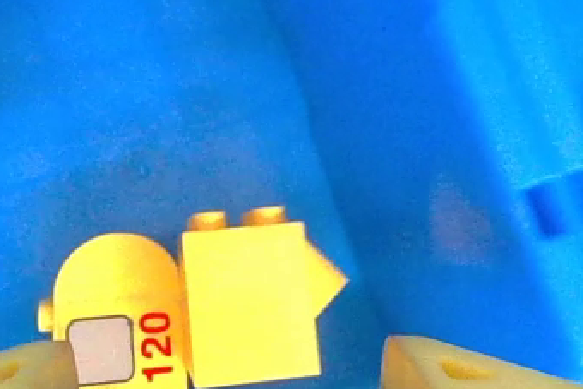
### Scanning the photo from left to right, which object comes up first: the yellow brick at column 249, row 304 or the round yellow tag at column 115, row 372?
(A) the yellow brick (B) the round yellow tag
B

### A bar sliding in from the right side of the image would reach which one last, the yellow brick at column 249, row 304 or the round yellow tag at column 115, row 372?
(A) the yellow brick (B) the round yellow tag
B

